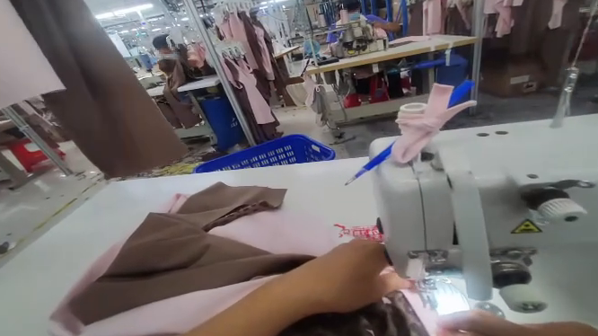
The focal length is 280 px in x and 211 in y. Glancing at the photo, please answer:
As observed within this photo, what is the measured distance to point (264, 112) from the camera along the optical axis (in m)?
2.235

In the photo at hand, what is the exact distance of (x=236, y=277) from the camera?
300 mm

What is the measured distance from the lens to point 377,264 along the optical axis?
0.283m

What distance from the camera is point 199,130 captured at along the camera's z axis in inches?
102.29

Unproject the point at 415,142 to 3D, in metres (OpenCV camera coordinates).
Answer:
(0.067, -0.020, 0.162)

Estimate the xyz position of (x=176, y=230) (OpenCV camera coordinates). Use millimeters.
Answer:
(-142, 93, 342)

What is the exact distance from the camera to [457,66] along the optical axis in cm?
182.9

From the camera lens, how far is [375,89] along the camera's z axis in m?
1.997

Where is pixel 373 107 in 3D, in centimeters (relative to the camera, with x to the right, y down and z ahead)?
(62.6, -67.8, 231.5)

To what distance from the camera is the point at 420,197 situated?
0.160 meters

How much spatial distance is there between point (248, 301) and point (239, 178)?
13.60 inches

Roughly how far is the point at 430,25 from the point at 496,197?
247.6 centimetres

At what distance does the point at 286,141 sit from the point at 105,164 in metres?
1.301

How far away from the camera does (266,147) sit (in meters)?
1.700

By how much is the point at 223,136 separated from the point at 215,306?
209.9 cm

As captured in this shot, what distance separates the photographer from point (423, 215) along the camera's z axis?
166 millimetres

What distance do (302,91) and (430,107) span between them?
9.567ft
